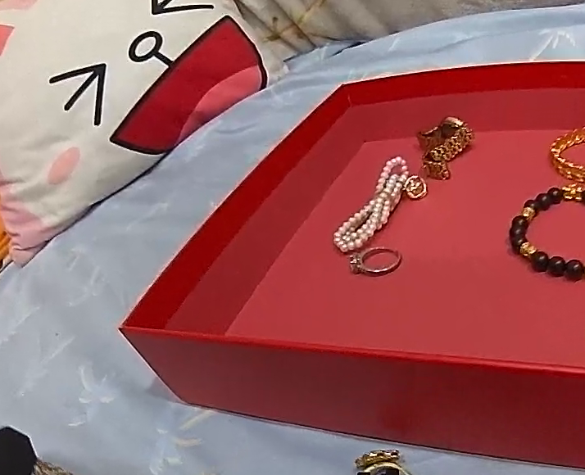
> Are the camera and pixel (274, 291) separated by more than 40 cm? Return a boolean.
False
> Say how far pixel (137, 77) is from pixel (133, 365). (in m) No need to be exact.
About 0.35 m
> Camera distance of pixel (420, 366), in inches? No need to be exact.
About 5 in
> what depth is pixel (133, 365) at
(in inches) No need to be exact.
About 10 in
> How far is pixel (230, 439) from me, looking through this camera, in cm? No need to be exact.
About 19 cm
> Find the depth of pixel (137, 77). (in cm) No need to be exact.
About 50 cm
